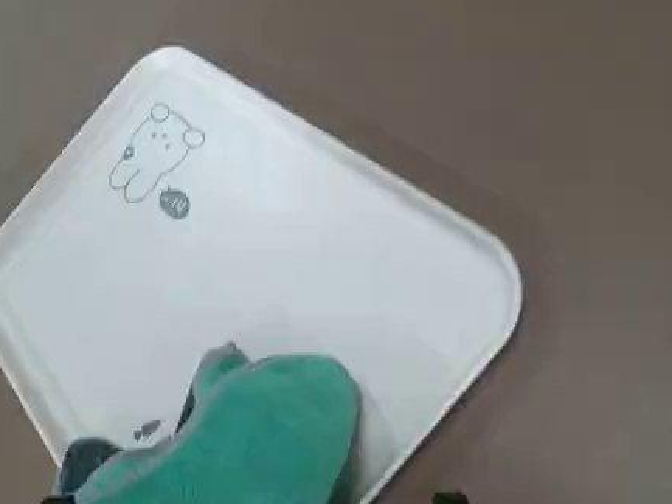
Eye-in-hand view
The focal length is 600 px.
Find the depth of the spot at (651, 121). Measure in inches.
10.3 in
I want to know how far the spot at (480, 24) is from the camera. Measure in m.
0.318 m
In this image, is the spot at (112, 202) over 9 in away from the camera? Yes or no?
Yes
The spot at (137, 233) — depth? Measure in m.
0.354 m
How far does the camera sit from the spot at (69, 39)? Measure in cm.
47.1 cm
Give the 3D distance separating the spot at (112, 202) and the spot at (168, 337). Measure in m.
0.111 m
